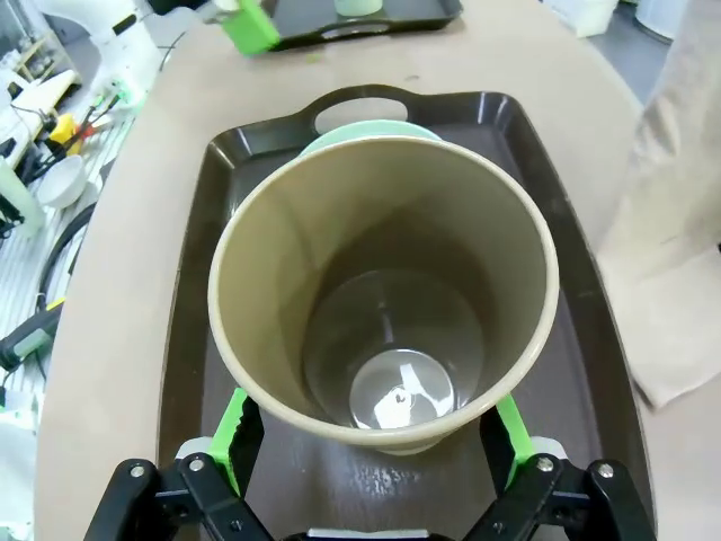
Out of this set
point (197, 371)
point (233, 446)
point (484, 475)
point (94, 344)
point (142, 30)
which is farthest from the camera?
point (142, 30)

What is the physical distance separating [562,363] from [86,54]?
4.61m

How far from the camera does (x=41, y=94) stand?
2.663ft

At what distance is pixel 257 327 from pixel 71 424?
0.27 meters

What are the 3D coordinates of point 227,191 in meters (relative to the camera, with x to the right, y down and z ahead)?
(-0.122, -0.078, 0.339)

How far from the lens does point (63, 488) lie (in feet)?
0.75

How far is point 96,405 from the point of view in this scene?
0.26 meters

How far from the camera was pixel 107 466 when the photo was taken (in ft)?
0.78

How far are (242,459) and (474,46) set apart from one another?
47.7 centimetres

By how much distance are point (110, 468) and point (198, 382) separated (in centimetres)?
10.2

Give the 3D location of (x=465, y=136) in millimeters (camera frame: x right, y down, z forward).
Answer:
(86, -125, 333)

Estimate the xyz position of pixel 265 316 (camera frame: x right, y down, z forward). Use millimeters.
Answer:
(-32, 11, 125)

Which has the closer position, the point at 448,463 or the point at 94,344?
the point at 448,463

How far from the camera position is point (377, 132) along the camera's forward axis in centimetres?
28.1

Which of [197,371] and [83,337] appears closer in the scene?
[197,371]

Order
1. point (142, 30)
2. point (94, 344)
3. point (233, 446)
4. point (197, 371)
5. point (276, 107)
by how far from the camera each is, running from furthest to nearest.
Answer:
point (142, 30), point (276, 107), point (94, 344), point (197, 371), point (233, 446)

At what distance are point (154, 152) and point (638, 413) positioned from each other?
1.617 feet

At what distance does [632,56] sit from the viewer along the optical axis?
182.7cm

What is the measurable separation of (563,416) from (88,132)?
36.26 inches

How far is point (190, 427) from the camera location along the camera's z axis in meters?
0.23

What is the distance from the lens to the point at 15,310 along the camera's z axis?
510 mm

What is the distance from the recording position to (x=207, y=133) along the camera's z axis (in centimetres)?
39.8

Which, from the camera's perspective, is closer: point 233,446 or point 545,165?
point 233,446
